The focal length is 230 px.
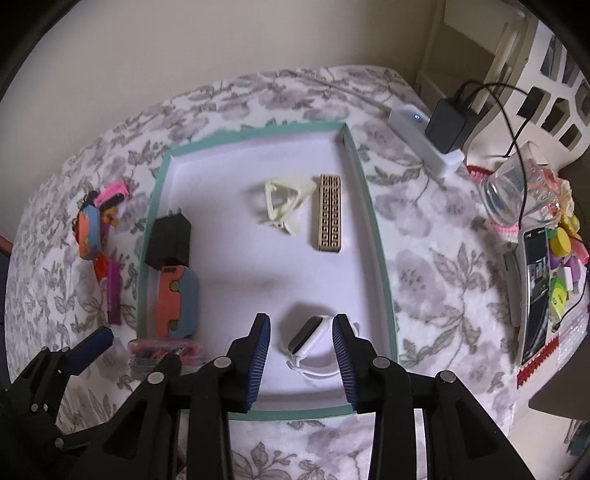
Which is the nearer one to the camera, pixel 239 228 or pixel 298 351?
pixel 298 351

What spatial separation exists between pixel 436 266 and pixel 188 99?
0.48 metres

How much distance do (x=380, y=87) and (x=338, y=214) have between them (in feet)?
0.99

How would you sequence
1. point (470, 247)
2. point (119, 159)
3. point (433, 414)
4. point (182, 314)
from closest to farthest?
1. point (433, 414)
2. point (182, 314)
3. point (470, 247)
4. point (119, 159)

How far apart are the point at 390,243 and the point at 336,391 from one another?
0.490ft

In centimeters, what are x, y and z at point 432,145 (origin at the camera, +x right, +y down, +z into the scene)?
(16.5, -14.2, 22.0)

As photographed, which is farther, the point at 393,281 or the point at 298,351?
the point at 393,281

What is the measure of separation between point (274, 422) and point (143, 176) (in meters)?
0.35

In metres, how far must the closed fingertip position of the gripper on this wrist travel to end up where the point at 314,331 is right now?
0.04

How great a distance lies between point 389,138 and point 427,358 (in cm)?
26.9

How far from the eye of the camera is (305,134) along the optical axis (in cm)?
24.4

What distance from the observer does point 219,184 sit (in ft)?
0.79

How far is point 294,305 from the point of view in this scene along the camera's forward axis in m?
0.20

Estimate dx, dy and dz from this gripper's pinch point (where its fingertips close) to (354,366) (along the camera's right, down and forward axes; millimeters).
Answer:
(20, 4, -51)

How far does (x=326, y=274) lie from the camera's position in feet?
0.67

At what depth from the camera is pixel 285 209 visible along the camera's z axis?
0.627 feet

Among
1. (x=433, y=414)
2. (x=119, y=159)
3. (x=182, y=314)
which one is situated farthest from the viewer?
(x=119, y=159)

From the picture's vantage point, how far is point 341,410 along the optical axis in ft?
0.49

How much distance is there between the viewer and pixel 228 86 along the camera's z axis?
0.32 metres

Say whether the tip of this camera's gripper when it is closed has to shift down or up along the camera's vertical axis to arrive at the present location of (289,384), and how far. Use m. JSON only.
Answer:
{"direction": "down", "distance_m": 0.072}

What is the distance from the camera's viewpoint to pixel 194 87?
0.33 m

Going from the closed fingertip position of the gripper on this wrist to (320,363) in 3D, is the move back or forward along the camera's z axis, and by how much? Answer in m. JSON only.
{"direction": "forward", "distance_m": 0.052}

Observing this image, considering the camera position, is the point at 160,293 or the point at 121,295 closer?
the point at 160,293

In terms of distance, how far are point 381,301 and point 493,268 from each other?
0.531ft

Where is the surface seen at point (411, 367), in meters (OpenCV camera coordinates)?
(0.104, 0.100, 0.176)

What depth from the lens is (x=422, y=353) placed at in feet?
0.59

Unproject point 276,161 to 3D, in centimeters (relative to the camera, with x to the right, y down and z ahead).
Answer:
(-2.6, -11.5, 24.7)
